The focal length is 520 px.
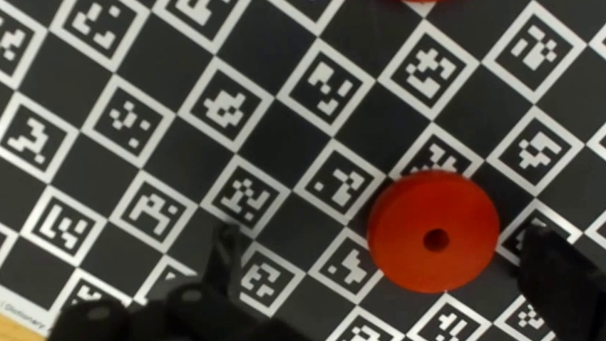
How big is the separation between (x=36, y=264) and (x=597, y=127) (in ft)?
0.562

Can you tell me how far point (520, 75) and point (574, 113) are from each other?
0.78 inches

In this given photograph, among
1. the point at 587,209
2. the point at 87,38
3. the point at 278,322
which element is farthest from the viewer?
the point at 587,209

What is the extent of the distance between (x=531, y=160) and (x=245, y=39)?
8.8 cm

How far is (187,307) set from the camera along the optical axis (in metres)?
0.110

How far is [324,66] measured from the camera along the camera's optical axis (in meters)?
0.143

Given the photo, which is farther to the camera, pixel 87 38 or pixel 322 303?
pixel 322 303

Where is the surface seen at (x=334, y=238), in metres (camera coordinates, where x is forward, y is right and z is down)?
(0.160, 0.009, 0.021)

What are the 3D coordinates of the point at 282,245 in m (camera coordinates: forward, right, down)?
(0.160, -0.006, 0.023)

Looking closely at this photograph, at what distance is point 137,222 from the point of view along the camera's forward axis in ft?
0.513

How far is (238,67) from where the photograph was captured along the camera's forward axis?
5.59 inches

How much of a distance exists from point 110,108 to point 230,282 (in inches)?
2.37

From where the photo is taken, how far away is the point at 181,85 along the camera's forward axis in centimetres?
14.3

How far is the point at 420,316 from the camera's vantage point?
17.0 centimetres

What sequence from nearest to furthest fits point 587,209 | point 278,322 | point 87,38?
point 278,322 → point 87,38 → point 587,209

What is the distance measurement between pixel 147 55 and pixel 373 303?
102 millimetres

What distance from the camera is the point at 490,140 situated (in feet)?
0.495

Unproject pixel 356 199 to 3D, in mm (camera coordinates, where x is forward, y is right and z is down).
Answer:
(156, 16, 9)

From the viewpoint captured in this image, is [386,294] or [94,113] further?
[386,294]

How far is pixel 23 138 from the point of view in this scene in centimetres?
14.7

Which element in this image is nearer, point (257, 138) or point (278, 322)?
point (278, 322)

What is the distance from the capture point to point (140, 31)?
5.44 inches

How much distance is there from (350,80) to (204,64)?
40mm
